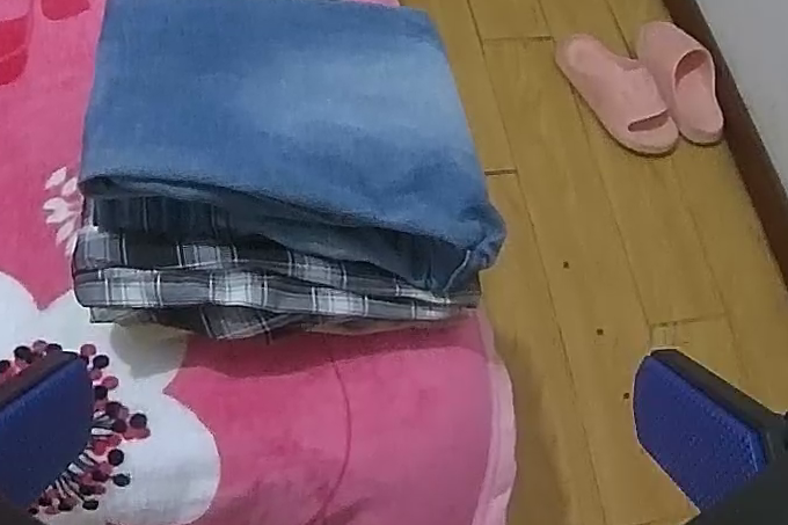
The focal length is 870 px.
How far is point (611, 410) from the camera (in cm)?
105.2
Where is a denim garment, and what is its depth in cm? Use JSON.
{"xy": [292, 119], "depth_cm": 52.4}
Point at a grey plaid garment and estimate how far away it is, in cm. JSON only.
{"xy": [247, 287], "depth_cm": 49.2}
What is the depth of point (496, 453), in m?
0.552
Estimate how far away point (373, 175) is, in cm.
50.7
